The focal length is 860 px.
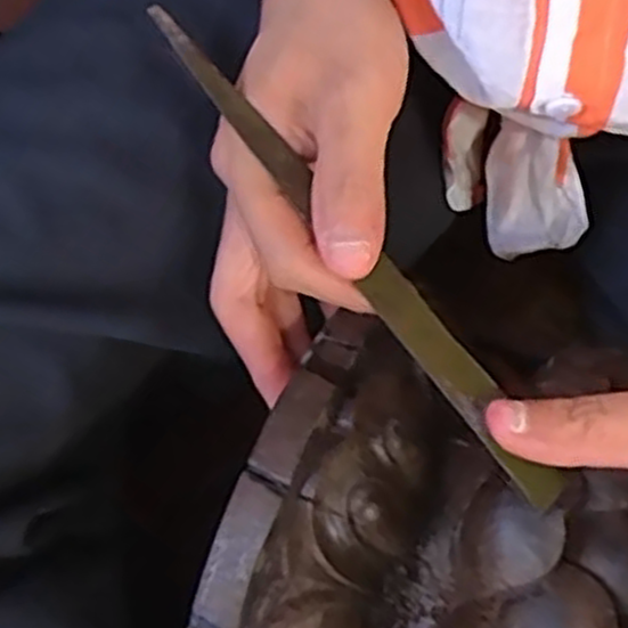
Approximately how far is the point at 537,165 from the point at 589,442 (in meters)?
0.14

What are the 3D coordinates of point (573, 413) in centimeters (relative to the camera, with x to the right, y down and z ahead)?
(7.2, 2.7, 24.8)

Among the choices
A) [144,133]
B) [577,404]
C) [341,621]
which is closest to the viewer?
[577,404]

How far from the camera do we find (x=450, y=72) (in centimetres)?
30.9

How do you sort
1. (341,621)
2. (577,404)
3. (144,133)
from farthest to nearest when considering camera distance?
(144,133) → (341,621) → (577,404)

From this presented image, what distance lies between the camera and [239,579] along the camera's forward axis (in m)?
0.26

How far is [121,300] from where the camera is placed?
0.31m

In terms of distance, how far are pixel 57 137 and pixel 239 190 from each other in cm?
7.8

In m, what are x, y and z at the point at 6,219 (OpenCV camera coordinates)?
(-0.107, -0.033, 0.289)

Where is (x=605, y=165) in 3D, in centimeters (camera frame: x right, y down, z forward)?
(12.0, -6.1, 36.4)

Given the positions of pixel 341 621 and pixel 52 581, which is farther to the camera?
pixel 52 581

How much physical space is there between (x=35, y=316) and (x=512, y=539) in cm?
17.0

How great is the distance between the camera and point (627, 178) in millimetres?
362

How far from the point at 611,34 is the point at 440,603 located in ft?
0.62

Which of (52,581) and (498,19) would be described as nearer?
(498,19)

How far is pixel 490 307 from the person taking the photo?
0.45 metres

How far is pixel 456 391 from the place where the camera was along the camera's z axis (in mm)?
258

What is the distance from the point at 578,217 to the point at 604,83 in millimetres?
95

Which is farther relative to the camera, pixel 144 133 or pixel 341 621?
pixel 144 133

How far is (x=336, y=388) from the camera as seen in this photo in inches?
11.15

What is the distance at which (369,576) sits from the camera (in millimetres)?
289

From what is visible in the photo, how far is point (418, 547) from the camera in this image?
297 mm

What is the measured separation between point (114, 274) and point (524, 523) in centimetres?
16.1
